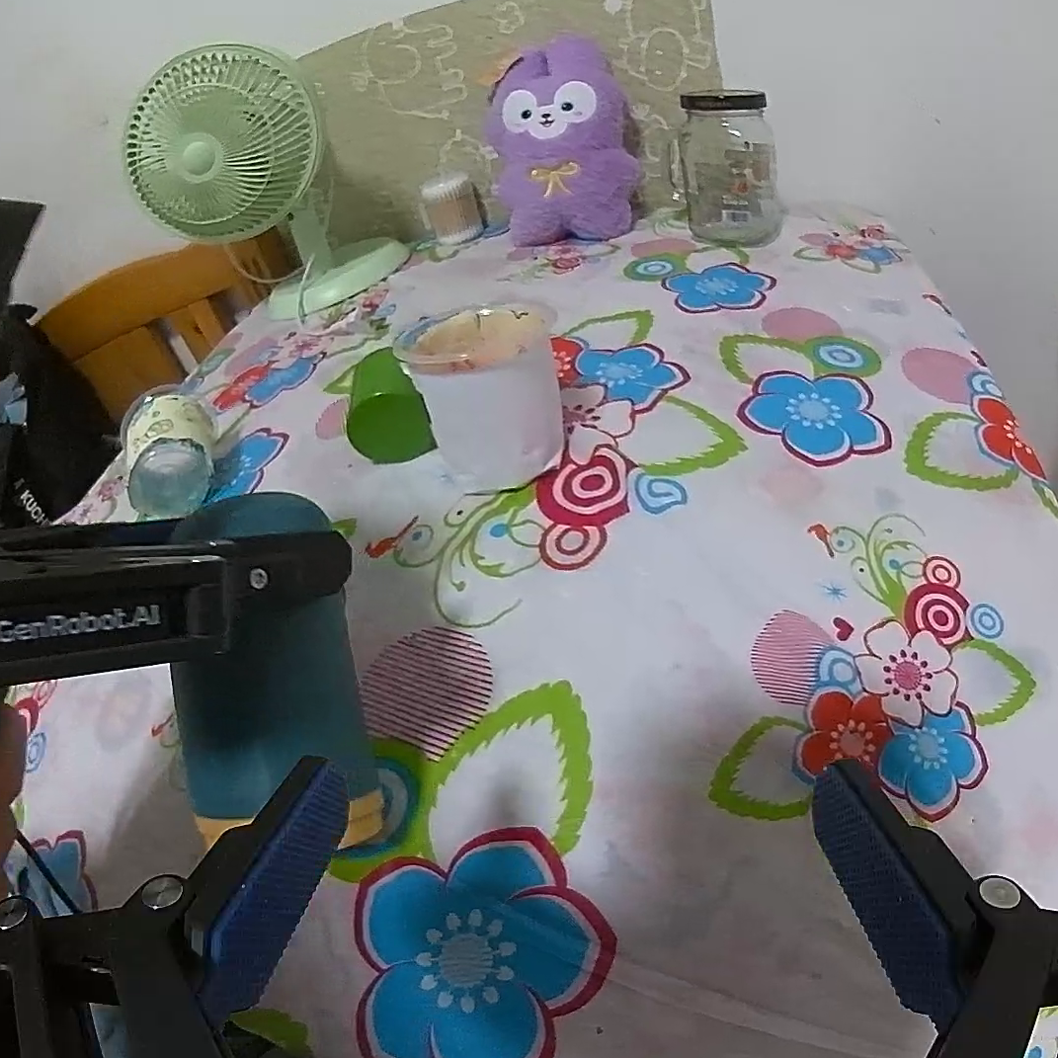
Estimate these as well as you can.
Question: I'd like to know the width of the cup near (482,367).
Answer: 6.2 cm.

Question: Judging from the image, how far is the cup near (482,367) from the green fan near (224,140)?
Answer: 41.7 cm.

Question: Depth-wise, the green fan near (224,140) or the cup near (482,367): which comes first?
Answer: The cup.

